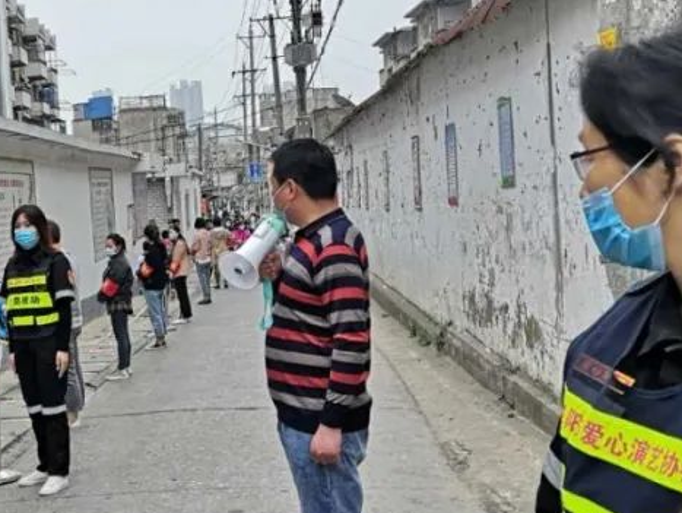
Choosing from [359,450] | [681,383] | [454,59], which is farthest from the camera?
[454,59]

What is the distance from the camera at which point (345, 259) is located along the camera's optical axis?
12.1 ft

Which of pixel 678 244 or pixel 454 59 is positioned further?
pixel 454 59

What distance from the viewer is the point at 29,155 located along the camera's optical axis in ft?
47.3

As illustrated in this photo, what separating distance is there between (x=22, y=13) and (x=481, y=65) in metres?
54.1

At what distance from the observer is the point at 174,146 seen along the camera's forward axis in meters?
60.7

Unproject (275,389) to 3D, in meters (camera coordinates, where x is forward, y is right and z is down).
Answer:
(3.79, -0.23, 0.47)

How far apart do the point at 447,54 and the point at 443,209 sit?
2.06m

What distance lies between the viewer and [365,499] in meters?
6.40

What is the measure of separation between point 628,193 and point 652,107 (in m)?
0.15

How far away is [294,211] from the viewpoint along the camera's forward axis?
386cm

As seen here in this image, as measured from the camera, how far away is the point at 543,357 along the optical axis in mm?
8732

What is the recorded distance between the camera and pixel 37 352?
6.54 metres

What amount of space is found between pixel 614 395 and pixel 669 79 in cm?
48

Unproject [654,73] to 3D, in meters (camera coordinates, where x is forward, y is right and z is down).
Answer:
(1.73, 0.46, -0.27)

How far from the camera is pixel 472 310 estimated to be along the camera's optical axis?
11587 mm

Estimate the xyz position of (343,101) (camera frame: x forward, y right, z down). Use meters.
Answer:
(57.37, 0.03, -8.11)

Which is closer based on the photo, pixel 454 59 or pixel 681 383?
pixel 681 383

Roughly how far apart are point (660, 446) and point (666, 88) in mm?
532

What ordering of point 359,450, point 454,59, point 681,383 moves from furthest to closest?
point 454,59
point 359,450
point 681,383

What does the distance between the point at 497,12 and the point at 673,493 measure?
7.98m

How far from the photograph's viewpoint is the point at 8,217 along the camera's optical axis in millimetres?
12837
